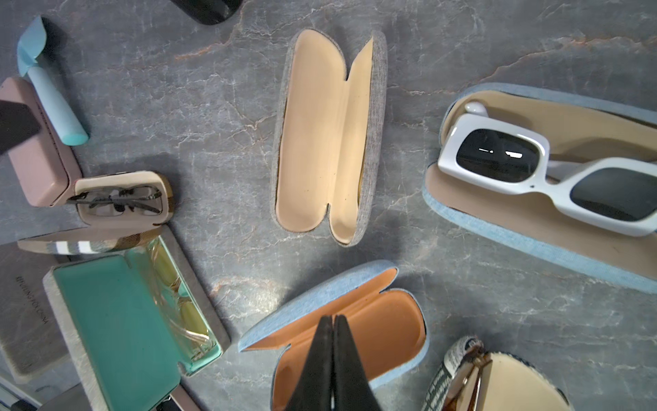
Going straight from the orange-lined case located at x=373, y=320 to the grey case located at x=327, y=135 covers 16 centimeters.
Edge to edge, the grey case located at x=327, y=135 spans 8 centimeters.
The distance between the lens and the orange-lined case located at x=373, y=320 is 21 centimeters.
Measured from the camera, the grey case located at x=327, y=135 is 21 centimeters away.
